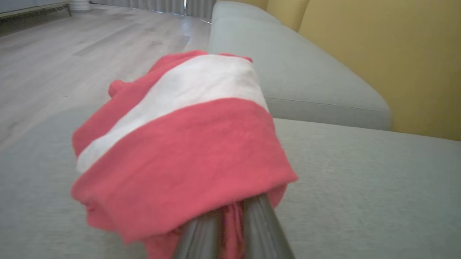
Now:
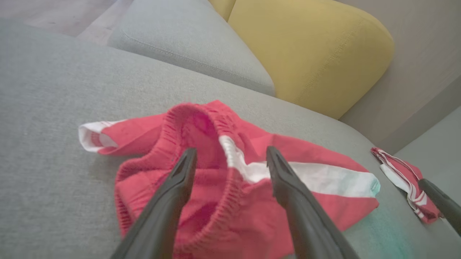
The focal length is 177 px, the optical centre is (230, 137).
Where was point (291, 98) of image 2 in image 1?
[419, 123]
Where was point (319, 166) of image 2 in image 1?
out of view
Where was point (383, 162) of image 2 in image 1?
out of view
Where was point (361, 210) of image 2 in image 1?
out of view
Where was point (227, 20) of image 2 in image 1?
[298, 32]
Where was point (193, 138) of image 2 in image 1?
out of view
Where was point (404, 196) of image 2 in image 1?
out of view
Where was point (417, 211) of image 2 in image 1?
out of view
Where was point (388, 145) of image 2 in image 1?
out of view
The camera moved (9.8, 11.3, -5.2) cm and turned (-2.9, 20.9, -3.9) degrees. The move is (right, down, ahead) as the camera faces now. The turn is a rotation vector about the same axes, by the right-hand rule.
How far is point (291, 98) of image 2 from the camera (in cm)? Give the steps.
Same point in image 1: (419, 123)
Lens distortion: too large to triangulate
Depth by eye ≈ 67.8 cm
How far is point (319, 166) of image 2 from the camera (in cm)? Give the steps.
Same point in image 1: out of view, so can't triangulate
Depth by eye ≈ 20.7 cm
